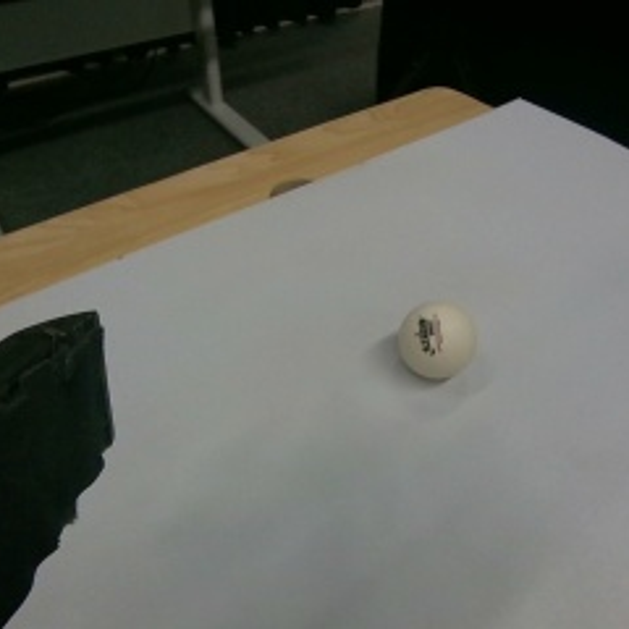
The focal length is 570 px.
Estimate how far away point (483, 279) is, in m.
0.36
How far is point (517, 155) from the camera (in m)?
0.46
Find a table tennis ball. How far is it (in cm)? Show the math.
Position in the image: (438, 339)
Edges: (399, 340), (475, 340)
Size in pixels = 475 - 399 = 76 px
True size ≈ 3.8 cm
Depth = focal length * true size / size in pixels = 570 * 3.8 / 76 = 28.5 cm
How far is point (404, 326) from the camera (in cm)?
28.9
